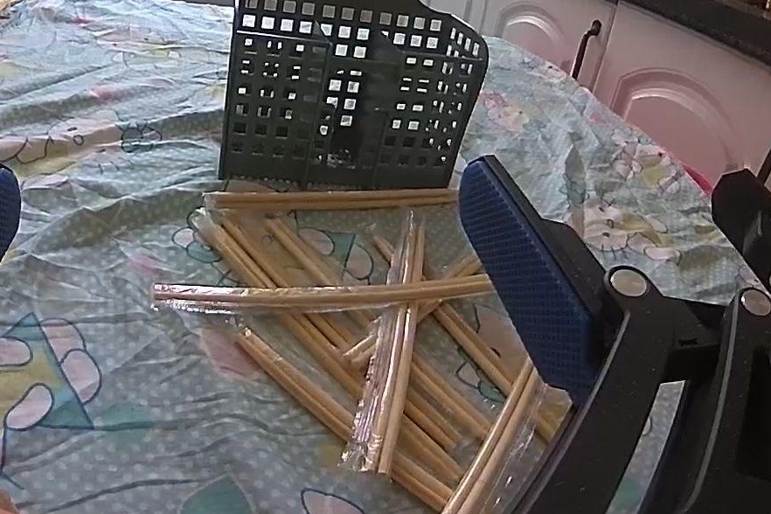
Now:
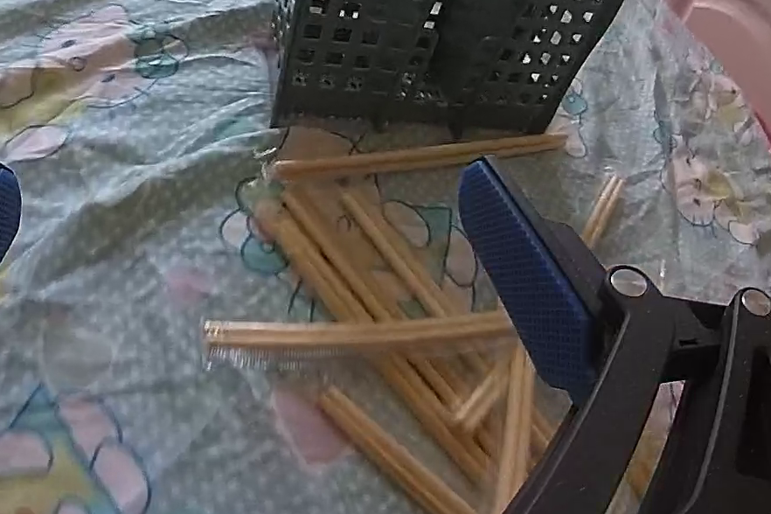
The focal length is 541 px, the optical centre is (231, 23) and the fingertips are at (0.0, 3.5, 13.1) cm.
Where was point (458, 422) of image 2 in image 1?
[346, 359]
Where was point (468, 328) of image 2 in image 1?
[354, 294]
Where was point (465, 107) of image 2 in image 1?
[371, 169]
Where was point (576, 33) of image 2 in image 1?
[458, 103]
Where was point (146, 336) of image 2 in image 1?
[112, 290]
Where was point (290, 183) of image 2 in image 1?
[227, 211]
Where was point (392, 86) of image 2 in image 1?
[308, 151]
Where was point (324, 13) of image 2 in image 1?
[250, 96]
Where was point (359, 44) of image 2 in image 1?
[278, 117]
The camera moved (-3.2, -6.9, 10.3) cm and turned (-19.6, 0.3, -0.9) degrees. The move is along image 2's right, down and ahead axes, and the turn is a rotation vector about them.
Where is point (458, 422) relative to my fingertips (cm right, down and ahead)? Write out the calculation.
Same point in image 1: (346, 359)
Lens distortion: too large to triangulate
Depth: about 14.2 cm
Right of the camera: about 8.2 cm
Down from the camera: about 14.4 cm
Offset = (right, down, depth) - fingertips = (8.2, 14.4, 14.2) - (0.0, 3.5, 13.1) = (8.2, 10.9, 1.1) cm
Between the fingers? no
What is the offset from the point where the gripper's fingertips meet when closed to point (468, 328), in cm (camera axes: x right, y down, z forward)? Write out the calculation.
Same point in image 1: (354, 294)
Lens distortion: too large to triangulate
Depth: about 17.6 cm
Right of the camera: about 9.5 cm
Down from the camera: about 12.2 cm
Offset = (right, down, depth) - fingertips = (9.5, 12.2, 17.6) - (0.0, 3.5, 13.1) = (9.5, 8.7, 4.5) cm
Between the fingers? no
